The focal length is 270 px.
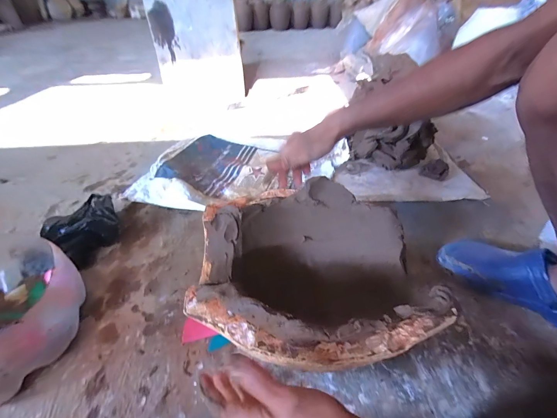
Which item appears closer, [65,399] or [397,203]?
[65,399]

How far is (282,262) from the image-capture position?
525 millimetres

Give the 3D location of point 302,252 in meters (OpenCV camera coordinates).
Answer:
(0.046, 0.084, 0.525)

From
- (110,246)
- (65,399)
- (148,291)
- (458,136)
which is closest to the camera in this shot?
(65,399)

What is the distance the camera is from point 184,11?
1.069 metres

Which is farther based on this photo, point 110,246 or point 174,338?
point 110,246

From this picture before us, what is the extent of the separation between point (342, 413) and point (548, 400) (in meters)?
0.385

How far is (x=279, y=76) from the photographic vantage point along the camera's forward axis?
5.398 feet

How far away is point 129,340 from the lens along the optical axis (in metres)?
0.440

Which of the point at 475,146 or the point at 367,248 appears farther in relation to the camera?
the point at 475,146

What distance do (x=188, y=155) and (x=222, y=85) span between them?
2.351ft

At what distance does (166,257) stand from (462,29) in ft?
5.764

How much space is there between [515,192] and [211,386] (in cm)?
89.4

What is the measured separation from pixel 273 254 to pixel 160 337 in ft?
0.769

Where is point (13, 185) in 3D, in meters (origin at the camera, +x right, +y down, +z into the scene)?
(-0.736, -0.065, 0.749)

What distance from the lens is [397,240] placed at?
0.485 metres

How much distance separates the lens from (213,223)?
438 millimetres

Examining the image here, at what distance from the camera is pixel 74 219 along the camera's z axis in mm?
588

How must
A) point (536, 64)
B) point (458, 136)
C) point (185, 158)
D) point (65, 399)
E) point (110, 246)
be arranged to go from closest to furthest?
1. point (536, 64)
2. point (65, 399)
3. point (110, 246)
4. point (185, 158)
5. point (458, 136)

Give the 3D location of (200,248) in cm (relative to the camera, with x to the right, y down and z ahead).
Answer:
(-17.0, 8.8, 59.1)

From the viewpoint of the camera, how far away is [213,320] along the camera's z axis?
31.2cm

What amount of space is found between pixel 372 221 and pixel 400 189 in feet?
1.077

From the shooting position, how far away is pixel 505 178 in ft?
2.632
